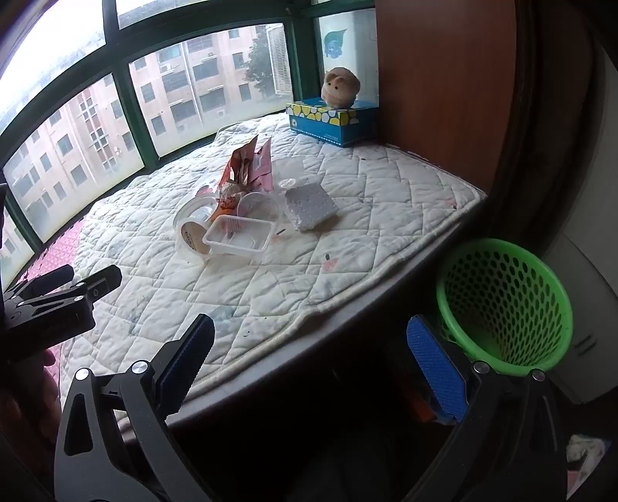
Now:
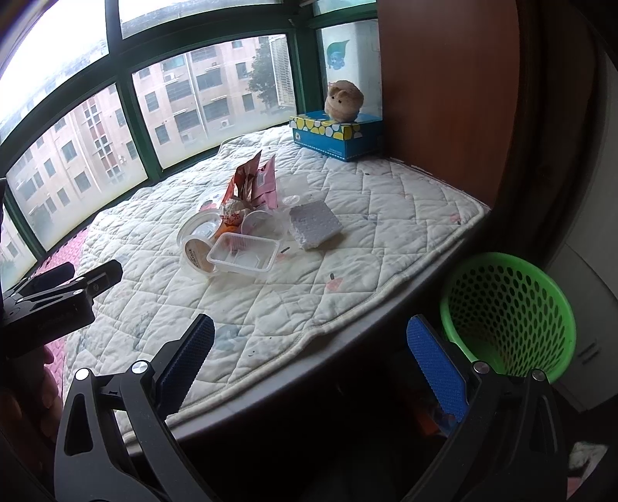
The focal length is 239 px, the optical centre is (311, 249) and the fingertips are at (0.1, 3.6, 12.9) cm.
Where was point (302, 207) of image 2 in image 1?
[297, 189]
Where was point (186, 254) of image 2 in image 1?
[182, 237]
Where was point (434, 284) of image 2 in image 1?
[430, 266]
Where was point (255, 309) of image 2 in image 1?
[250, 290]
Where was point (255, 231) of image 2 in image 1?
[251, 213]
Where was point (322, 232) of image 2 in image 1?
[317, 214]
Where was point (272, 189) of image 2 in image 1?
[267, 171]
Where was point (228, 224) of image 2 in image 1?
[224, 208]
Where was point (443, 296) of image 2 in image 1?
[439, 280]
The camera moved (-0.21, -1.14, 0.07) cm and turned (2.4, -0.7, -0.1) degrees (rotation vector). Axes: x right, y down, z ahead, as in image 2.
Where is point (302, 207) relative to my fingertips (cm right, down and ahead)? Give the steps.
In image 1: (297, 189)
Lens distortion: small
Without the rotation = (297, 189) rotated by (-2.4, 0.7, 0.1) degrees = (300, 200)
Disparity in y = 200 - 207 = -7 px, too small to triangulate
Depth ≈ 33.0 cm
Right of the camera = (x - centre x) * depth / focal length = (302 - 311) * 33.0 / 239 = -1.2 cm
Down from the camera = (y - centre y) * depth / focal length = (207 - 249) * 33.0 / 239 = -5.8 cm
From the fingertips = (right, down, depth) - fingertips = (-1.2, -5.8, 33.0) - (0.1, 3.6, 12.9) = (-1.3, -9.4, 20.1) cm
Would the fingertips close on that exact spot? no
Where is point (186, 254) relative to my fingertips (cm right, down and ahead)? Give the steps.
In image 1: (182, 237)
Lens distortion: too large to triangulate
Depth ≈ 27.3 cm
Right of the camera ≈ -15.8 cm
Down from the camera ≈ 0.6 cm
From the fingertips = (right, down, depth) - fingertips = (-15.8, 0.6, 27.3) - (0.1, 3.6, 12.9) = (-15.9, -3.0, 14.4) cm
Would the fingertips close on that exact spot? no
